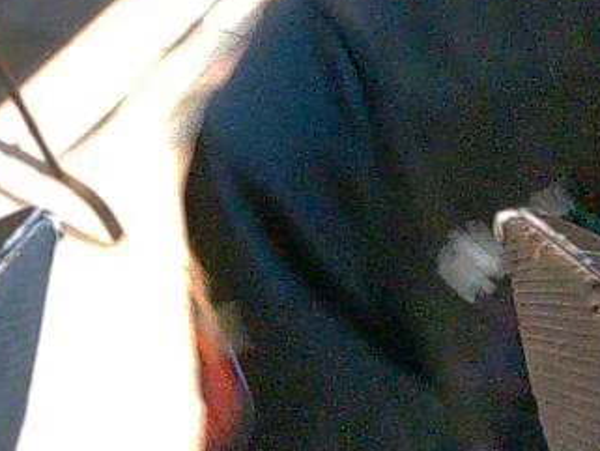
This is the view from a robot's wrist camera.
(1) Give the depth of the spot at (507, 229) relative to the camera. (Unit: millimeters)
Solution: Looks like 119 millimeters.
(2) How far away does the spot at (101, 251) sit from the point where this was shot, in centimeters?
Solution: Roughly 124.8 centimeters from the viewpoint.
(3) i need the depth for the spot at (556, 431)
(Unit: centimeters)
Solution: The depth is 10.3 centimeters.
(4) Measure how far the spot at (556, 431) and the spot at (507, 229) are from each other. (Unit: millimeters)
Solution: My estimate is 30 millimeters.
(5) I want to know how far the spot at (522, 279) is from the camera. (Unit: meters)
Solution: 0.112 meters or so.
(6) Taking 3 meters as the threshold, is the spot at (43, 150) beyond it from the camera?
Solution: No
